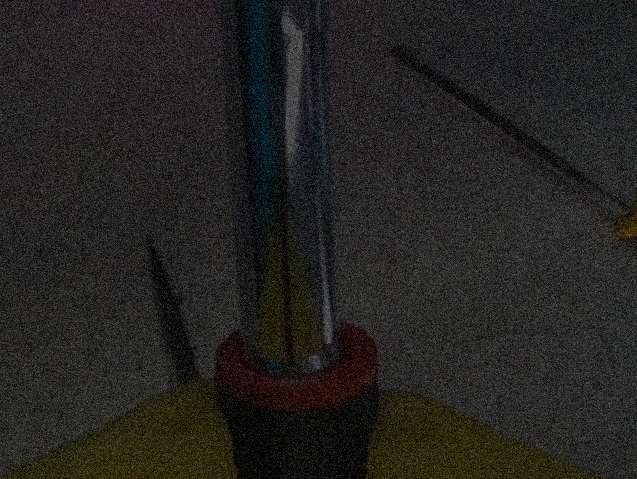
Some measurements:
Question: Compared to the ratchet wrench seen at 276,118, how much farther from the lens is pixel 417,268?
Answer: Roughly 0.204 m

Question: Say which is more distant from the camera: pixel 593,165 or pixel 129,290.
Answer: Pixel 593,165

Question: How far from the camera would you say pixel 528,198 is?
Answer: Roughly 0.297 m

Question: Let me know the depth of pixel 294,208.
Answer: Roughly 0.074 m

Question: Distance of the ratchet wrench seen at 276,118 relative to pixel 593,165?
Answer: Roughly 0.269 m

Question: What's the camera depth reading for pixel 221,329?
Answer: Roughly 0.245 m

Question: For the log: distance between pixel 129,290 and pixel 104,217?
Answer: Roughly 0.024 m

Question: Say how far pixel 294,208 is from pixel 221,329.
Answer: Roughly 0.176 m

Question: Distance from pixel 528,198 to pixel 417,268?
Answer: Roughly 0.058 m

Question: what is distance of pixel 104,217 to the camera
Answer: Roughly 0.236 m

